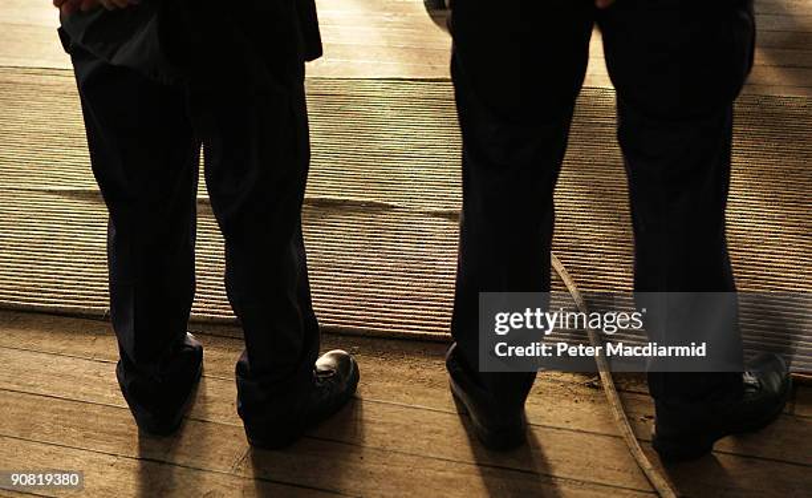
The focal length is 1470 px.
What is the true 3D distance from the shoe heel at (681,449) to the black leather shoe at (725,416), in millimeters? About 93 millimeters.
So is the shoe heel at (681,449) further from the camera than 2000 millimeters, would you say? Yes.
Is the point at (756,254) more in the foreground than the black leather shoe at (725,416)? No.
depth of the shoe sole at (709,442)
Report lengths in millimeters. About 2507 millimeters.
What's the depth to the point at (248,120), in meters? About 2.255 meters.
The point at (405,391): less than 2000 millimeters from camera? No.
